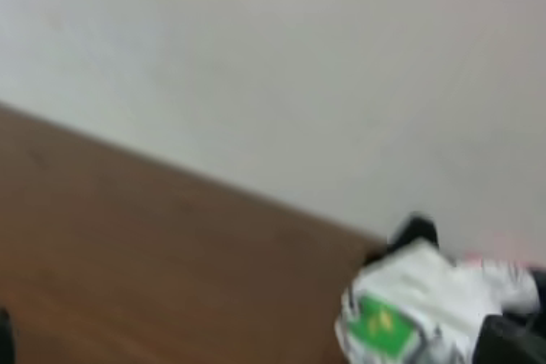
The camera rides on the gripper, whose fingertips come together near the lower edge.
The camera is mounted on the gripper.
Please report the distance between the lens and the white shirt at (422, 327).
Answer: Its depth is about 14.5 inches.
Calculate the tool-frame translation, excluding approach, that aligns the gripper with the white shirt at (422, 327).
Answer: You'd move 5.5 inches right and 7.4 inches down.
